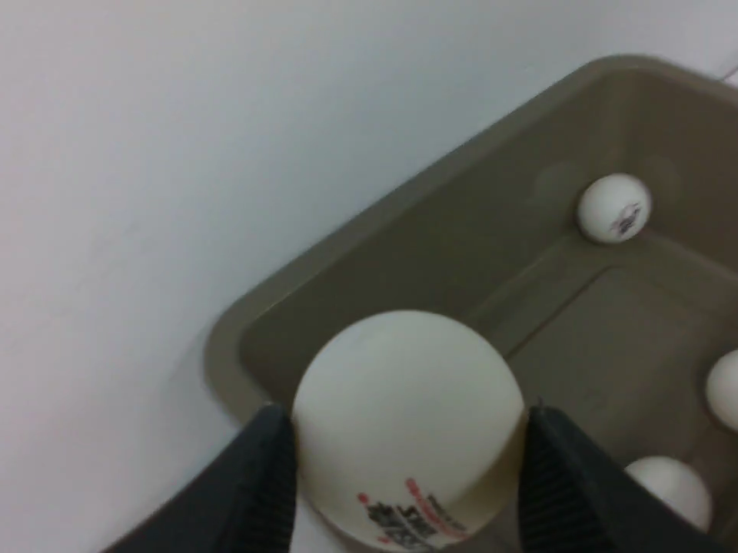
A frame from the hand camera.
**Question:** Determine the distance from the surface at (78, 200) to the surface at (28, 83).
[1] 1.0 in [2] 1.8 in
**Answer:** 2

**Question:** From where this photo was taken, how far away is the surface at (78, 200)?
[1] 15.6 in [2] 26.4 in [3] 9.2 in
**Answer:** 3

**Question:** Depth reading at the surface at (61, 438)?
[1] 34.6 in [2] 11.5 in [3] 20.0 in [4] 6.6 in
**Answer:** 2

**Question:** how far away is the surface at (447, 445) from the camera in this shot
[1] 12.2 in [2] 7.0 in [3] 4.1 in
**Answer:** 3

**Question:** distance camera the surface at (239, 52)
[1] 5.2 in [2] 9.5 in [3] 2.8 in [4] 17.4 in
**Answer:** 2

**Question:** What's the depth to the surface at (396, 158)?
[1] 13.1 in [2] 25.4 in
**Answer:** 1

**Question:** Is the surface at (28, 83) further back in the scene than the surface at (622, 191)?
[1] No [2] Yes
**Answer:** 1

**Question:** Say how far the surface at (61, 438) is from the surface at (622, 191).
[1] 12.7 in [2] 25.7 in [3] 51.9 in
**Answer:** 1

